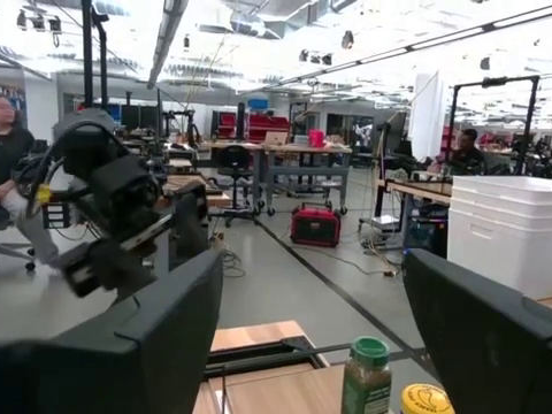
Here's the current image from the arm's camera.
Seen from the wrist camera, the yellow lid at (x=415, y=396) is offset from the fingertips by twelve centimetres to the right.
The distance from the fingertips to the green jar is thirty-seven centimetres.
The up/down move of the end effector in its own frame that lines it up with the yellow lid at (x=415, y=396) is twenty-four centimetres down.
